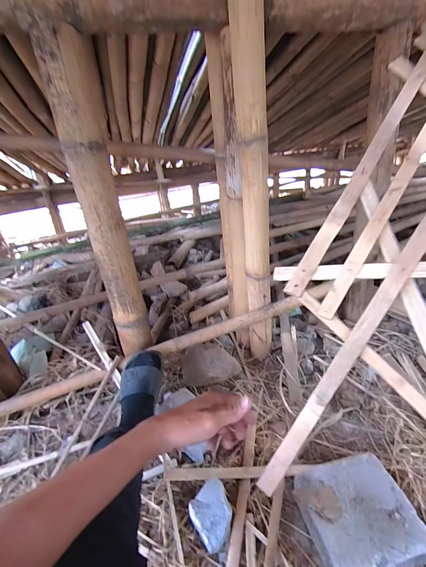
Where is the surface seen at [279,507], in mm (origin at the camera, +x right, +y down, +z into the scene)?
(149, 503, 689)

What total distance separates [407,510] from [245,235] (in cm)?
75.5

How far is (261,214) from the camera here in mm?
893

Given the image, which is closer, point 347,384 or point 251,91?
point 251,91

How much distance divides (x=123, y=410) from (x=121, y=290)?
0.34 meters

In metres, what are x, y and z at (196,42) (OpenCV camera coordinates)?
(-0.076, -1.086, 1.382)

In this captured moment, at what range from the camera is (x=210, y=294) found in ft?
4.85

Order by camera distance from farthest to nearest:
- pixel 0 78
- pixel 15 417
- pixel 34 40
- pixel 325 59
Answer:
pixel 325 59, pixel 0 78, pixel 15 417, pixel 34 40

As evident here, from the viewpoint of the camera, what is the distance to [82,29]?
682 mm

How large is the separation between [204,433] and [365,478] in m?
0.52

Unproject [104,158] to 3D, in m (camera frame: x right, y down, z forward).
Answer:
(-0.284, -0.326, 0.799)

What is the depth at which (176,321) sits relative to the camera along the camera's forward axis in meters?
1.42

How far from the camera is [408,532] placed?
58.3 cm

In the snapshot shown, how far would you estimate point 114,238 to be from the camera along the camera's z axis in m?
0.86

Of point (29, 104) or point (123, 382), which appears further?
point (29, 104)

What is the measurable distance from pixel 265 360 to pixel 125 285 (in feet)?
1.87

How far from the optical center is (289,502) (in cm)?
72.6

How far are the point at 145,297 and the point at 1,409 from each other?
0.81 meters

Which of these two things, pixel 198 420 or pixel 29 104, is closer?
pixel 198 420

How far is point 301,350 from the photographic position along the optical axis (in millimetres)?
1140

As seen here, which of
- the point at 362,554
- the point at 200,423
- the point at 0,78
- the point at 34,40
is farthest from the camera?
the point at 0,78

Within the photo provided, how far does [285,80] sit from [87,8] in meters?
1.03

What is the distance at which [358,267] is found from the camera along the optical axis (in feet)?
1.39
